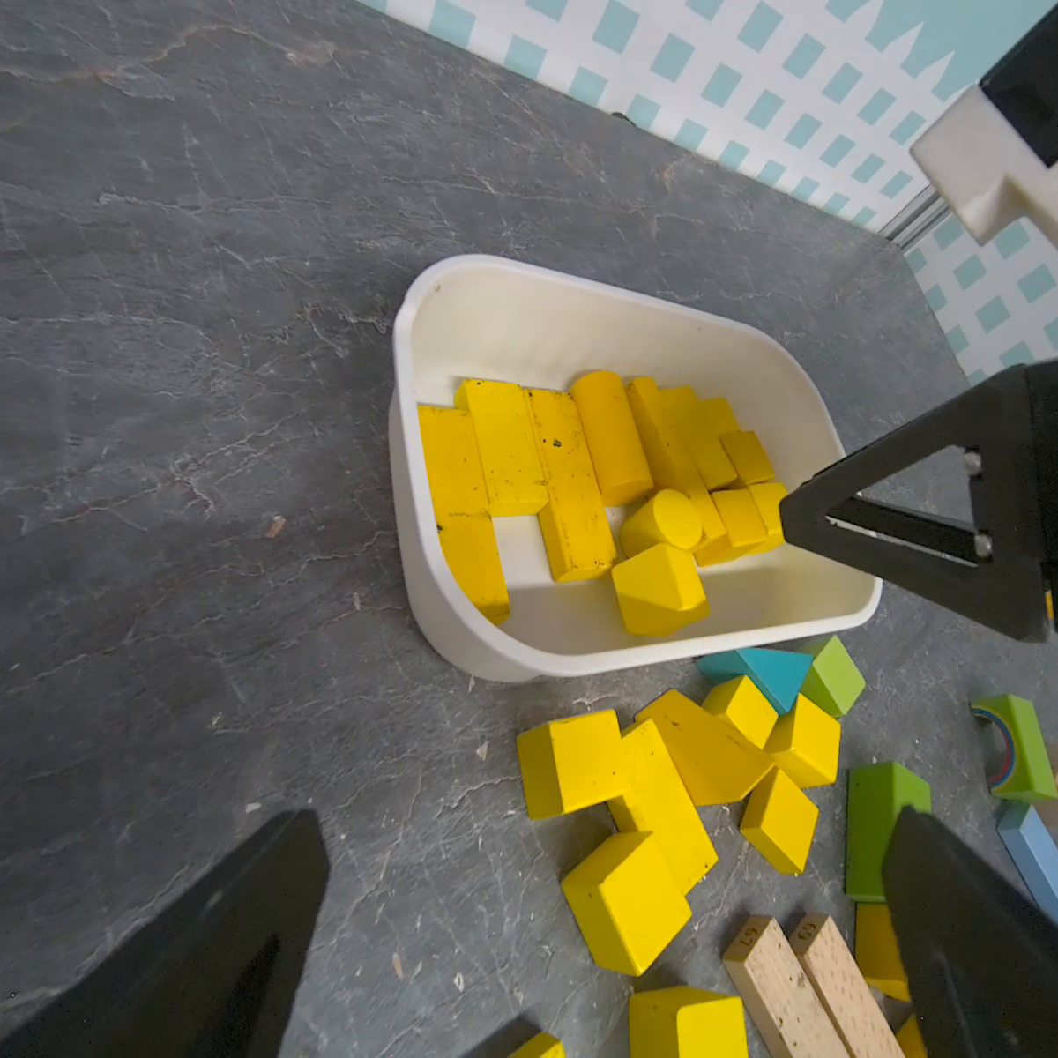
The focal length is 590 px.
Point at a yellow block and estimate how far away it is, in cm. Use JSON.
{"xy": [629, 909], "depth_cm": 20.3}
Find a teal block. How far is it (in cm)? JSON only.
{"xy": [777, 670], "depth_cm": 28.7}
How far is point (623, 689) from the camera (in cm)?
27.1
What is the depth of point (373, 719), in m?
0.211
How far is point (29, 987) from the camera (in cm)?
14.6
